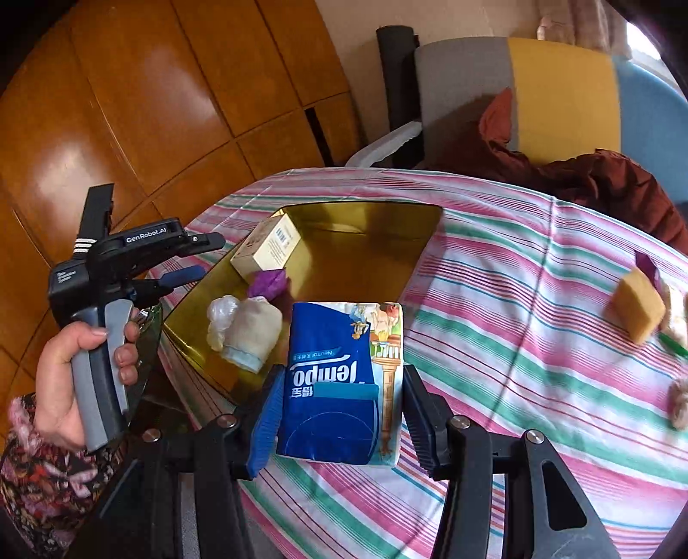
Report the depth value at the purple packet @ (268, 284). Approx. 29.5 centimetres
Looking at the blue Tempo tissue pack @ (345, 369), how wide is it? Approx. 4.9 centimetres
